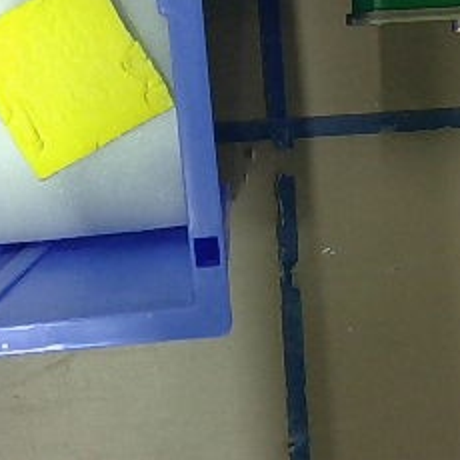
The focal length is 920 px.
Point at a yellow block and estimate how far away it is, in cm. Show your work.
Pixel: (63, 73)
Opposite edges: (26, 2), (106, 143)
Size in pixels = √((106 − 26)² + (143 − 2)²) = 162 px
Actual size ≈ 6.0 cm
Distance from the camera = focal length × actual size ÷ size in pixels = 920 × 6.0 ÷ 162 = 34.1 cm
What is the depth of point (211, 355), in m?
0.456
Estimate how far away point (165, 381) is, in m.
0.457
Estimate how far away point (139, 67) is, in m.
0.348
